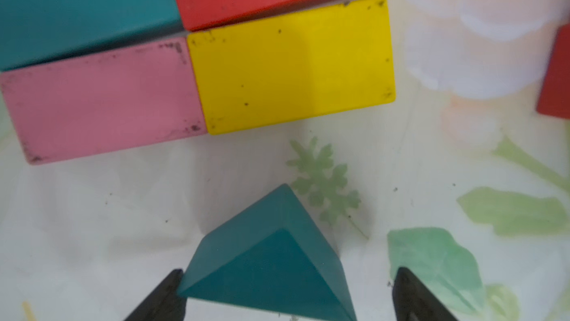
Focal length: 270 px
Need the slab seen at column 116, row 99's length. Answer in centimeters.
6 centimeters
